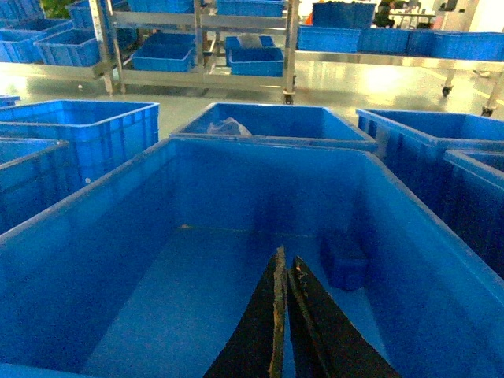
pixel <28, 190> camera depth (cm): 39.7
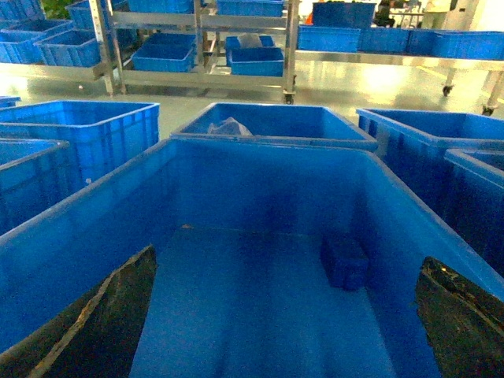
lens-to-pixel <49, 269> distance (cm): 23.5
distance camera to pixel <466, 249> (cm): 22.9
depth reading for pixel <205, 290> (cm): 41.4
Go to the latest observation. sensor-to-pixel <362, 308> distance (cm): 38.3
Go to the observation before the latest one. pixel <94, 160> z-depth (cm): 60.7
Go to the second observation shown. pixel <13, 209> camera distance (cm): 37.6
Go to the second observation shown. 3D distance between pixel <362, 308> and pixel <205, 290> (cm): 19.6
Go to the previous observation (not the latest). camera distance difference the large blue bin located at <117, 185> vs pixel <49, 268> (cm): 10.4
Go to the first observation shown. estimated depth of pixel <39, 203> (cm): 41.9
